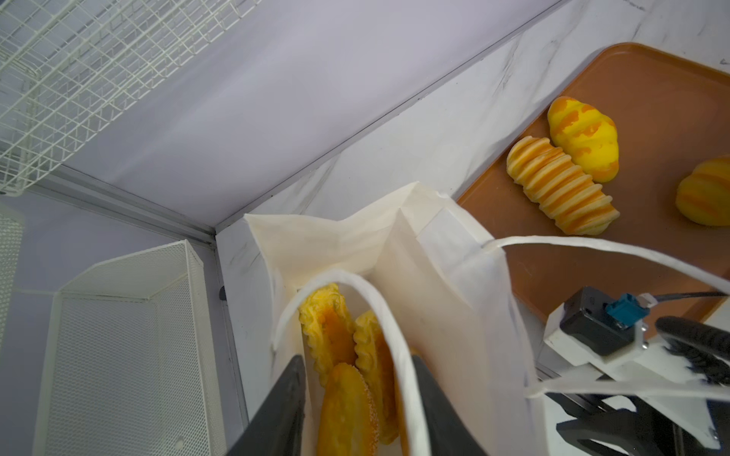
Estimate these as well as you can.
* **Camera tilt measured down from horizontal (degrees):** 64°
